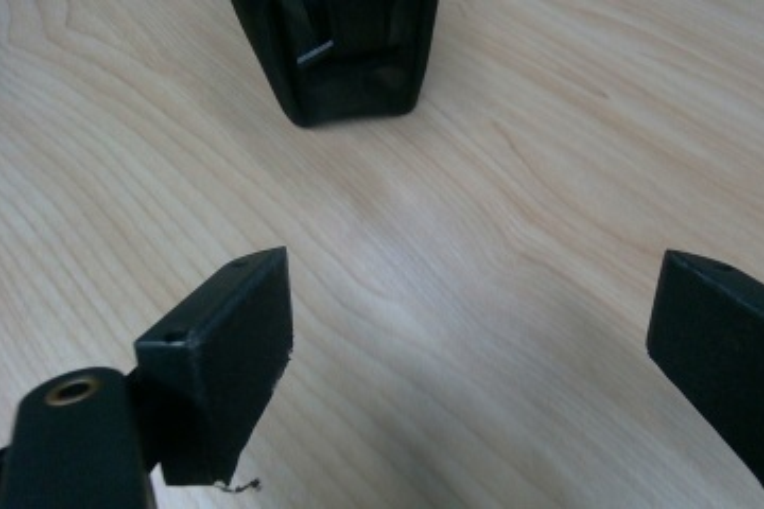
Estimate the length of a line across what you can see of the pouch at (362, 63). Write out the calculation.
Physical size: about 6.4 cm
Edges: (262, 63), (425, 63)
Size in pixels = 425 - 262 = 163 px
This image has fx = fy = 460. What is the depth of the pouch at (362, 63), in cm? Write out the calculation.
Distance from the camera = focal length * physical size / size in pixels = 460 * 6.4 / 163 = 18.1 cm
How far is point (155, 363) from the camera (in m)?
0.06
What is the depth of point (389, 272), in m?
0.16
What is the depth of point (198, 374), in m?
0.06
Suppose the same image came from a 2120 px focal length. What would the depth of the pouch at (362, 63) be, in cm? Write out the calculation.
Distance from the camera = focal length * physical size / size in pixels = 2120 * 6.4 / 163 = 83.2 cm
